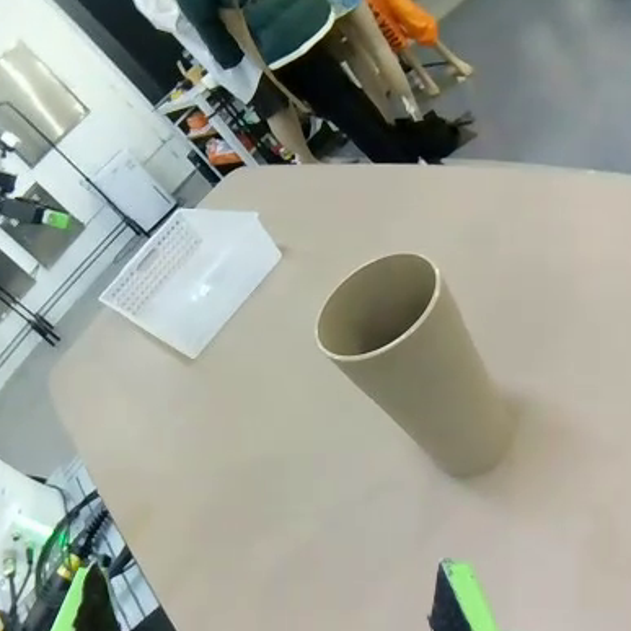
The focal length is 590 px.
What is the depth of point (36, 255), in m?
3.833
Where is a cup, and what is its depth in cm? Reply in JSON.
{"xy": [416, 364], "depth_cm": 32.8}
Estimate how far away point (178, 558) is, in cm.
56.3
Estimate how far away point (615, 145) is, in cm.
168.8
